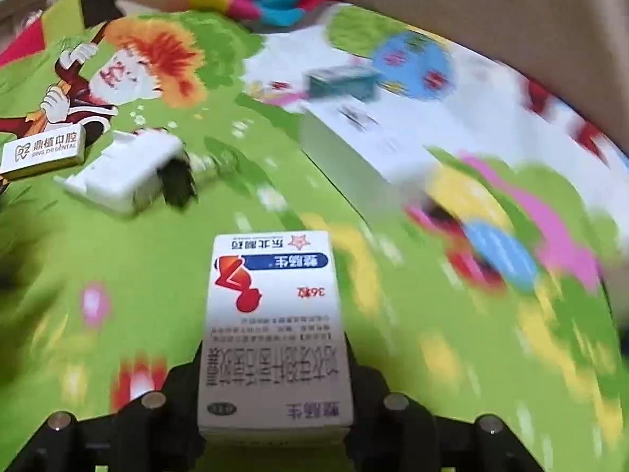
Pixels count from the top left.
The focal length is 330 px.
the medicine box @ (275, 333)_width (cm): 3.9
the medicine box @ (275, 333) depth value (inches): 3.5
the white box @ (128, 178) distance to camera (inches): 6.5
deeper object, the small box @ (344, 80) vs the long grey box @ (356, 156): small box
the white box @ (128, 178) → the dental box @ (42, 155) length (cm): 11.2
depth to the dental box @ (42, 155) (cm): 19.9
